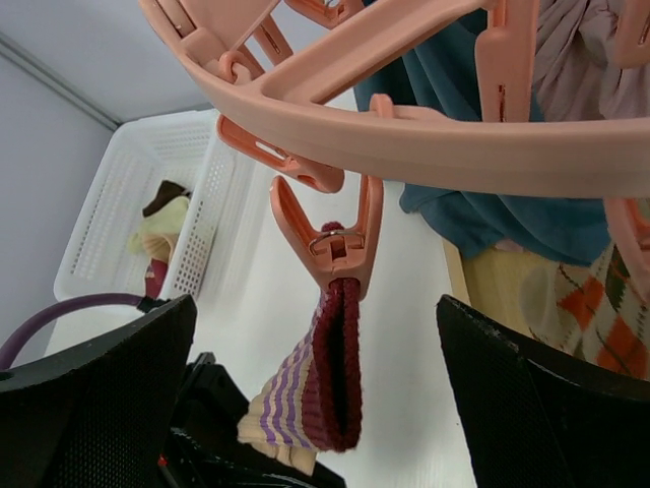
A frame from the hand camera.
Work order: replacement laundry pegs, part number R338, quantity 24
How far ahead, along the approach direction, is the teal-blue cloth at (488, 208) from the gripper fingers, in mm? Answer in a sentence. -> The remaining forward travel before the fingers are even with the teal-blue cloth at (488, 208) is 227 millimeters.
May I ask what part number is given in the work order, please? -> R338
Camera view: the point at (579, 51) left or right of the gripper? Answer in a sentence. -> In this image, the point at (579, 51) sits on the gripper's right.
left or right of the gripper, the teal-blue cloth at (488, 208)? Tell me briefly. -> The teal-blue cloth at (488, 208) lies to the gripper's right.
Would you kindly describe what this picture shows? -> A striped, sock-like knitted item hangs from a peg on a pink plastic drying hanger, with black gripper parts in front and a white basket and some fabrics behind.
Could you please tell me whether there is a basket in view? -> Yes, there is a white plastic basket on the left.
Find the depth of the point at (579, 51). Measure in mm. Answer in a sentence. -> The camera is separated from the point at (579, 51) by 322 millimeters.
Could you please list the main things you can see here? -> Hanger with pegs, striped knitted item, basket, fabrics, black gripper parts, purple cable
